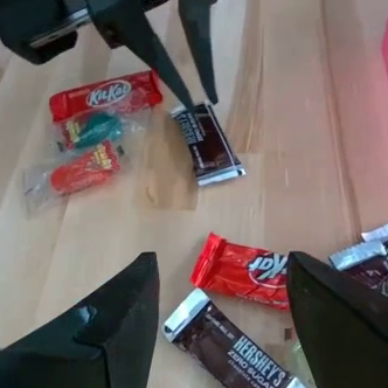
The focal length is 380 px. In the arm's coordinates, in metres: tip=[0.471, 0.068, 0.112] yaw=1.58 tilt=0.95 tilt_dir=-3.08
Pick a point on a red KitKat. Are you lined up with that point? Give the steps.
Red KitKat: pixel (242, 268)
Where the gripper would land, going straight down: (233, 356)
Error right in the picture ≈ 0.007 m
Error up in the picture ≈ 0.046 m
Picture right, in the arm's axes = (cos(yaw), sin(yaw)) = (cos(1.58), sin(1.58)) = (-0.009, 1.000)
Picture up, in the arm's axes = (-sin(yaw), cos(yaw)) = (-1.000, -0.009)
Move = error right × picture right + error up × picture up = 0.007 × (-0.009, 1.000) + 0.046 × (-1.000, -0.009) = (-0.046, 0.007) m
Goal = tip + move = (0.471, 0.068) + (-0.046, 0.007) = (0.425, 0.075) m
Length of the move = √((-0.046)² + 0.007²) = 0.047 m
Lined up (within 0.02 m)? 0.047 ≥ 0.02, so no
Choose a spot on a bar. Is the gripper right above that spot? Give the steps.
Bar: pixel (208, 143)
Where the gripper would land, going straight down: (233, 356)
Error right in the picture ≈ -0.010 m
Error up in the picture ≈ 0.140 m
Picture right, in the arm's axes = (cos(yaw), sin(yaw)) = (cos(1.58), sin(1.58)) = (-0.009, 1.000)
Picture up, in the arm's axes = (-sin(yaw), cos(yaw)) = (-1.000, -0.009)
Move = error right × picture right + error up × picture up = -0.010 × (-0.009, 1.000) + 0.140 × (-1.000, -0.009) = (-0.140, -0.011) m
Goal = tip + move = (0.471, 0.068) + (-0.140, -0.011) = (0.331, 0.057) m
Length of the move = √((-0.140)² + (-0.011)²) = 0.140 m
Lined up (within 0.02 m)? 0.140 ≥ 0.02, so no
